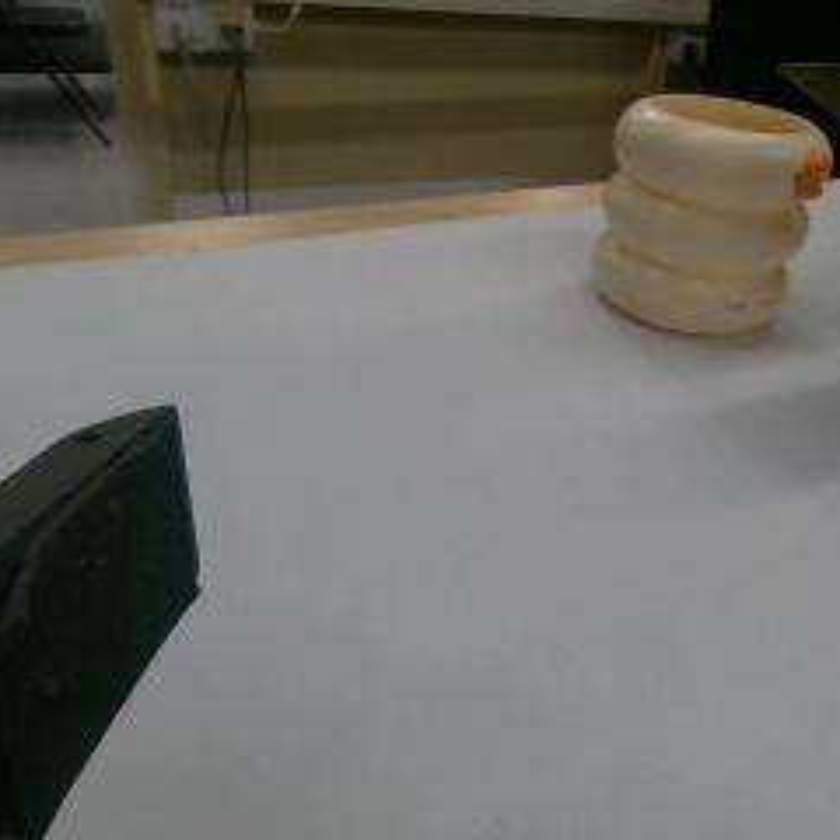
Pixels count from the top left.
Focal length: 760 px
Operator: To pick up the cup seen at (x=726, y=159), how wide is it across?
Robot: around 3.9 inches
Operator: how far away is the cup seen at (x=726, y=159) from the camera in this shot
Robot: around 13.1 inches
